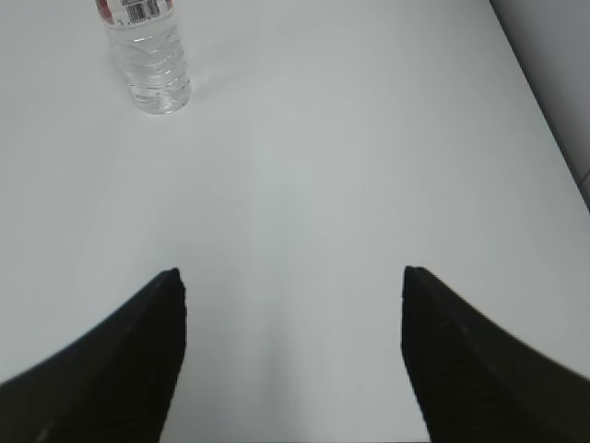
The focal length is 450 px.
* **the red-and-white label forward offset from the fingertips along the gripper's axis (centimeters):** 30.3
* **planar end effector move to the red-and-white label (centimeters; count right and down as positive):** [-13.5, -6.2]
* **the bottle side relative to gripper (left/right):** left
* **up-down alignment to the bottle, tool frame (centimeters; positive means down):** -5.1
